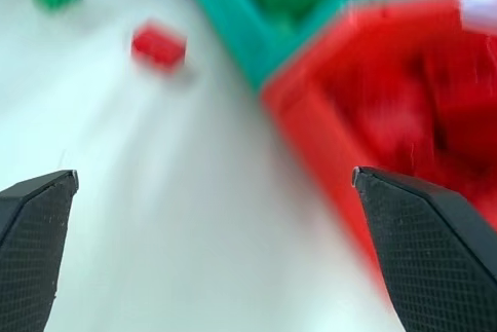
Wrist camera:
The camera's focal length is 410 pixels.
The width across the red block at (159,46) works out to 2.4 centimetres.
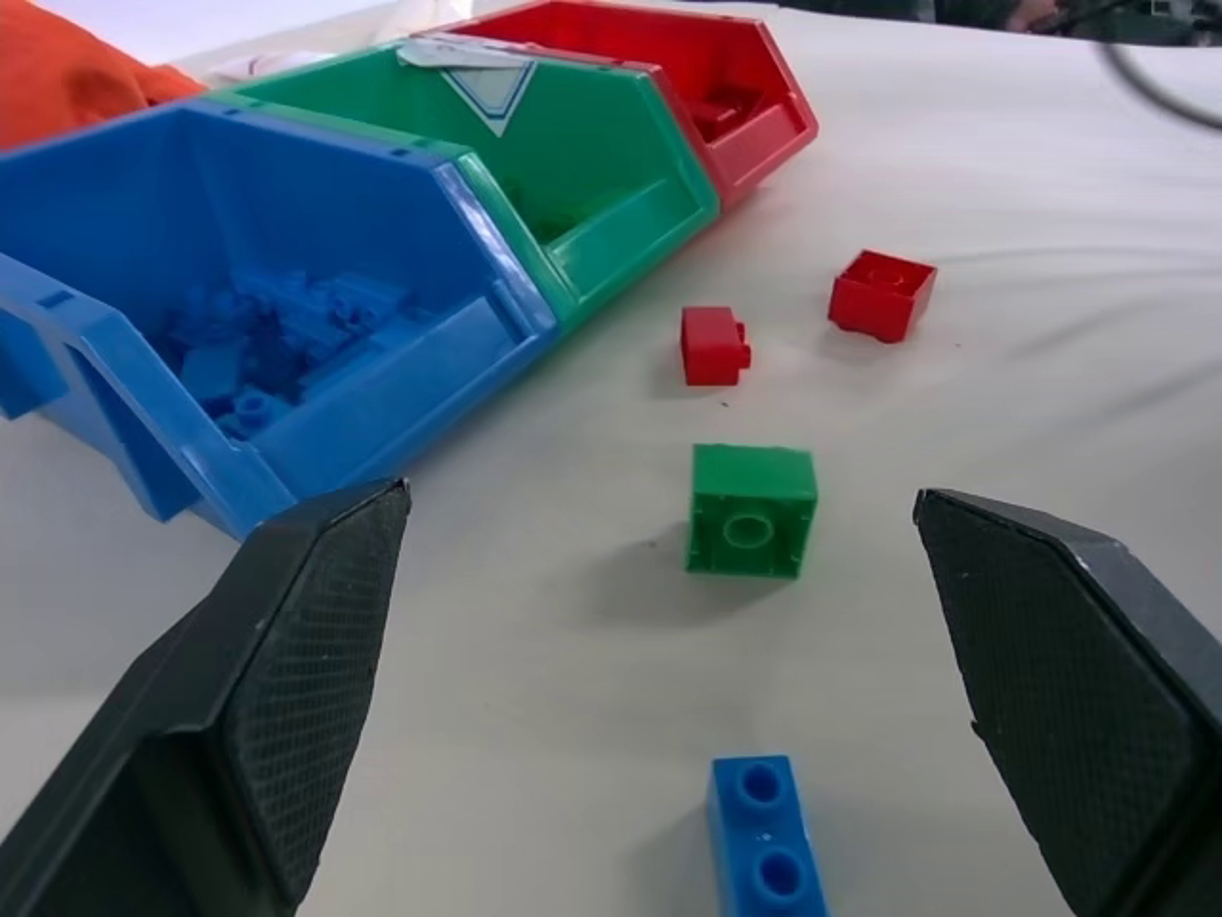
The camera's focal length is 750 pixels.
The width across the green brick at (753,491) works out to 3.2 centimetres.
